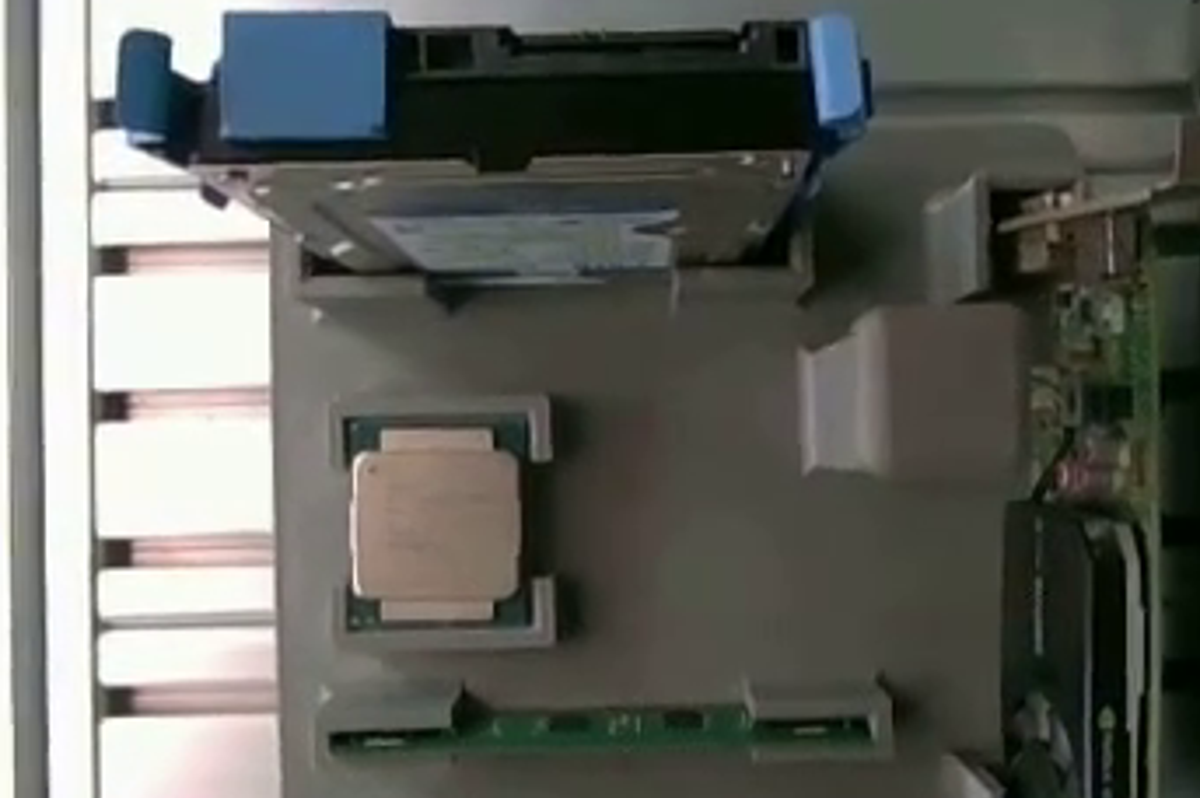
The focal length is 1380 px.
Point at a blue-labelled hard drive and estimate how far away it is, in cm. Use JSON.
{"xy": [488, 110], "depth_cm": 22.2}
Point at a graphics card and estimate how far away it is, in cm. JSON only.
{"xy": [1082, 670], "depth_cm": 29.8}
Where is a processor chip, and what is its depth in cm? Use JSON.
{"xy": [442, 523], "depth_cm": 35.3}
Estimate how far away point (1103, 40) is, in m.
0.38
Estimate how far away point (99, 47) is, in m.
0.38
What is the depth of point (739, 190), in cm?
24.7
